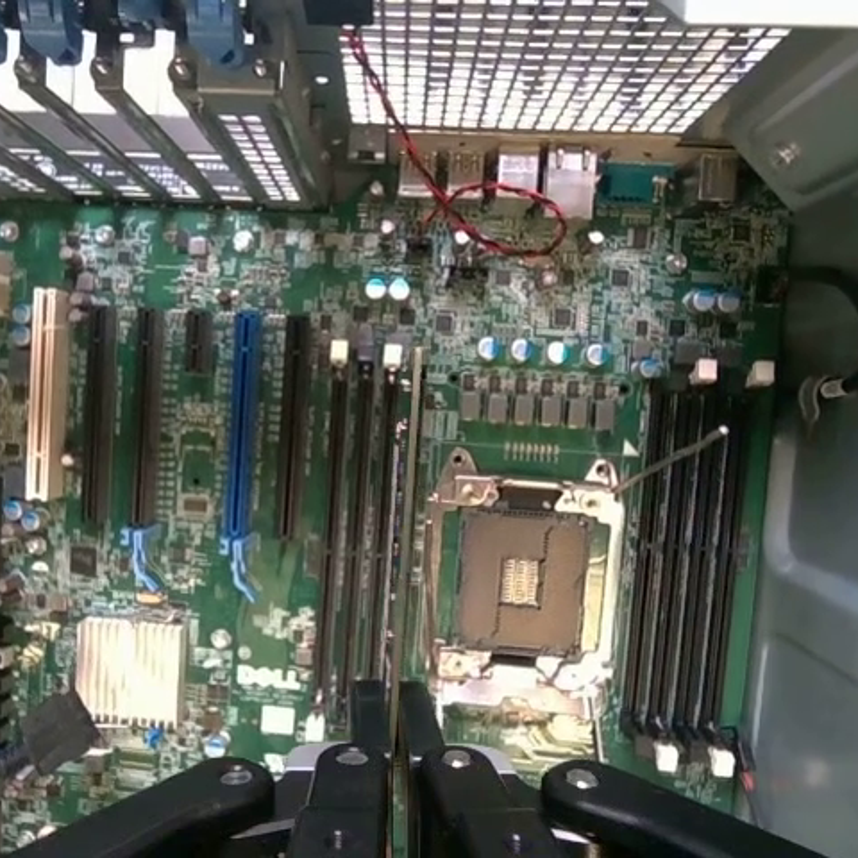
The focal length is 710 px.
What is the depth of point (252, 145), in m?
0.213
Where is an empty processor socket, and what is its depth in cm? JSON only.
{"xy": [524, 583], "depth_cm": 28.3}
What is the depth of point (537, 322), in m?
0.279
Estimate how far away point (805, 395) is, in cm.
25.4
